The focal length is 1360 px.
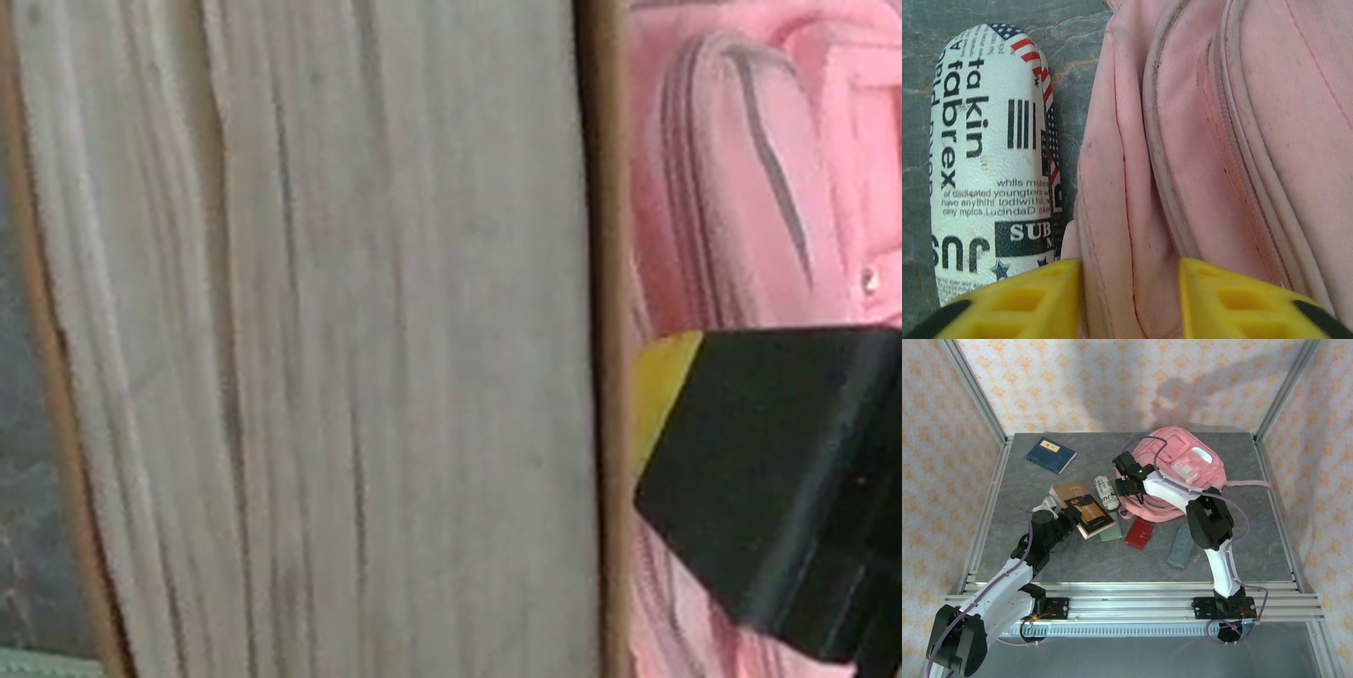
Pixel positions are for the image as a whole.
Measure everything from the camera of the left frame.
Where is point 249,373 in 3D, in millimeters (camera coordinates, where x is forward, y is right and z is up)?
(46, -7, -1)

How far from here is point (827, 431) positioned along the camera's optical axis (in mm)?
237

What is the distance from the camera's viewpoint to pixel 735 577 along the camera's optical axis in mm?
239

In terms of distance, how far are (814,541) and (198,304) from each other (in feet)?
0.688

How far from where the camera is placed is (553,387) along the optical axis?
0.046 metres

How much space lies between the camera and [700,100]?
363mm

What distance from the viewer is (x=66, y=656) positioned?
22.9cm

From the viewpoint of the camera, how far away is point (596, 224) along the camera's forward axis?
0.046m

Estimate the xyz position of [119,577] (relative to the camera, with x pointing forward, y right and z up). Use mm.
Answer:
(47, -12, -8)

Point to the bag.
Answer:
[782,180]

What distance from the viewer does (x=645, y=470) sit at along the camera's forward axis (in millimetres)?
258

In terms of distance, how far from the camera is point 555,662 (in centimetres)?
4.7

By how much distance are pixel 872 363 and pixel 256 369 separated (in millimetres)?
208
